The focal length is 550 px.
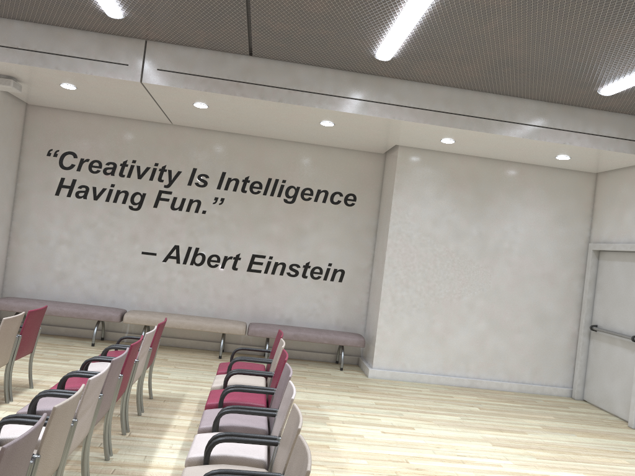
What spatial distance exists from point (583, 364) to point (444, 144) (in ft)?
13.2

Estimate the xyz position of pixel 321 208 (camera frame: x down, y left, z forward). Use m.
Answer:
(-0.49, -0.07, 9.03)

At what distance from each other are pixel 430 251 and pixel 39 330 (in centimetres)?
535

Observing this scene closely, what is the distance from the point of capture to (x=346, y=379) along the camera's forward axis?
794 cm

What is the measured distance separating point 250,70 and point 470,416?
497 cm

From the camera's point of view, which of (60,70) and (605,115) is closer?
(60,70)

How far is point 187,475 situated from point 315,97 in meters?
4.70

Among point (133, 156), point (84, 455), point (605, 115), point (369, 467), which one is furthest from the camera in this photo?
point (133, 156)

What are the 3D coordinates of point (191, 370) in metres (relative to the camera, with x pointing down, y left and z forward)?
(1.76, 1.69, 7.36)

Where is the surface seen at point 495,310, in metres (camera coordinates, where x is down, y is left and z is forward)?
(1.11, -2.74, 8.44)

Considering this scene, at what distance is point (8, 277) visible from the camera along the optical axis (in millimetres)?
8514

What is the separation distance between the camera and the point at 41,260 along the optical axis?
28.1ft

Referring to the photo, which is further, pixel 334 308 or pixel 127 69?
pixel 334 308

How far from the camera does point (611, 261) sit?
26.6ft

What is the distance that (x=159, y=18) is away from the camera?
5.70 meters

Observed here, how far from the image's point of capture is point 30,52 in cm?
628

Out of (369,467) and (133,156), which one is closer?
(369,467)

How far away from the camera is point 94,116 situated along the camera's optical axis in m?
8.66

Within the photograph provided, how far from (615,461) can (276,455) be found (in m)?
4.25

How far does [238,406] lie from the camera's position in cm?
390

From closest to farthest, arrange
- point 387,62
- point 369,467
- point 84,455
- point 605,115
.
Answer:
point 84,455
point 369,467
point 387,62
point 605,115

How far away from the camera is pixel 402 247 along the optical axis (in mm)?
8291

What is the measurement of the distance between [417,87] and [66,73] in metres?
4.18
